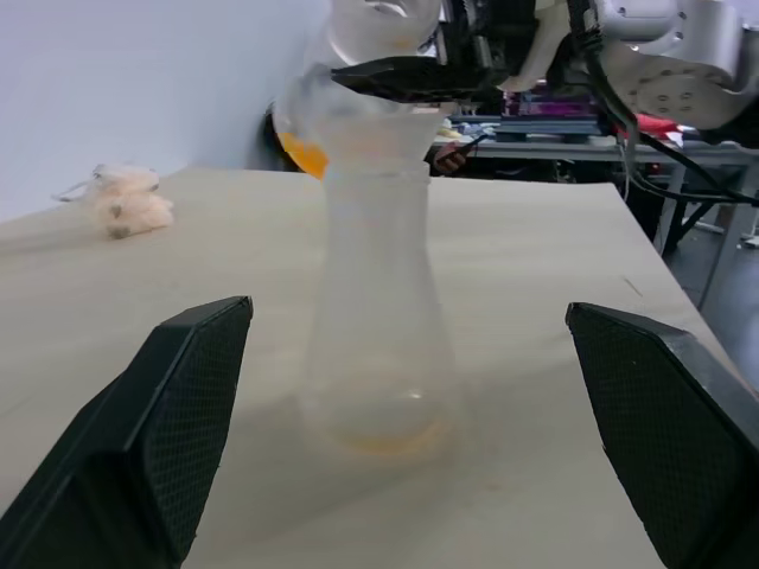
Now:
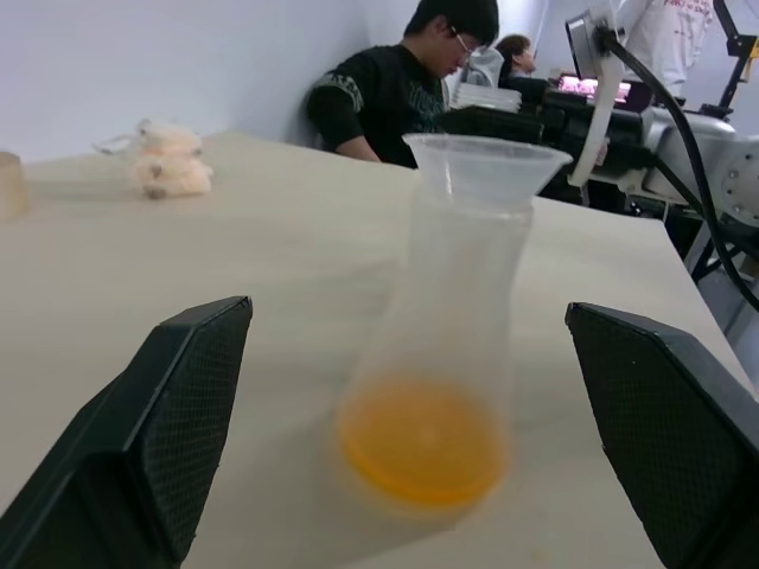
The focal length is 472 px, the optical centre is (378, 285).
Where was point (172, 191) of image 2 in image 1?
[135, 228]
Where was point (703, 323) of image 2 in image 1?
[665, 278]
